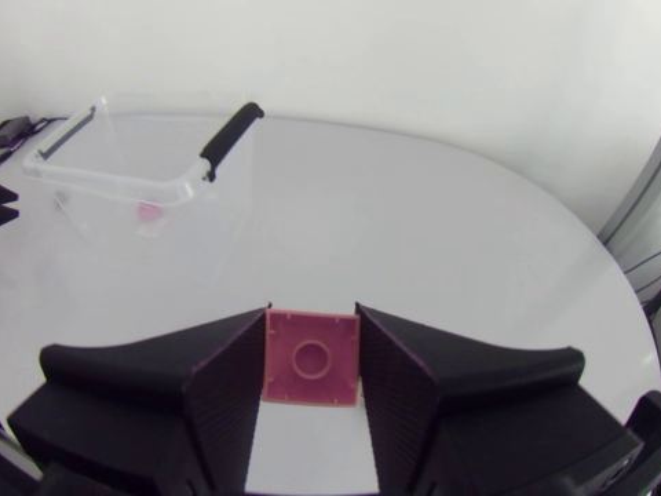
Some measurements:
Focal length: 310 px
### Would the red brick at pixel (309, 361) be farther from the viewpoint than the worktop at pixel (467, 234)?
no

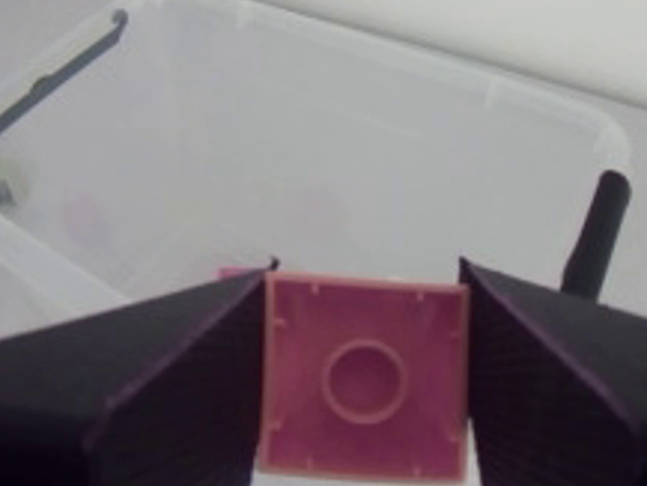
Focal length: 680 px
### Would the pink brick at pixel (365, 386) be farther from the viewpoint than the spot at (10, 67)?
no

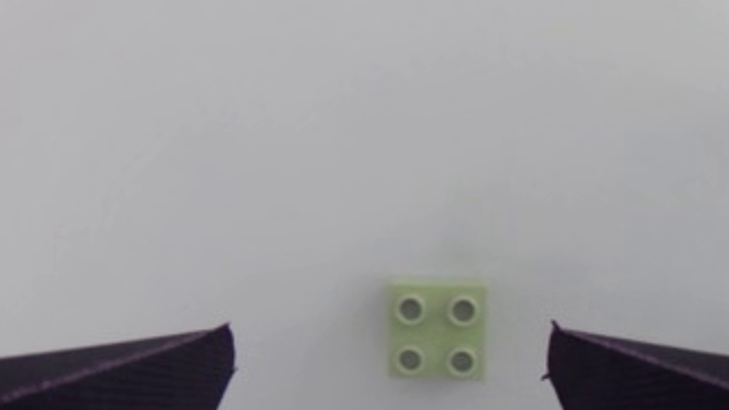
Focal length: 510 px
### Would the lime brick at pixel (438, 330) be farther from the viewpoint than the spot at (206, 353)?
yes

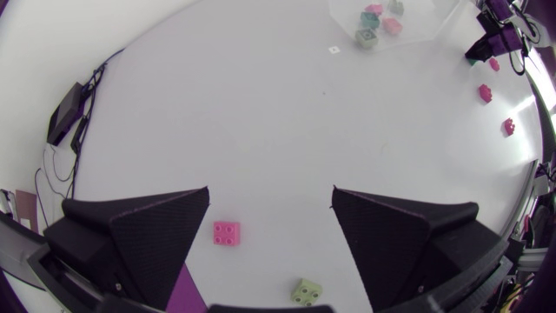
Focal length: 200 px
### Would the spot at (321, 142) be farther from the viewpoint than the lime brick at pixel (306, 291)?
yes

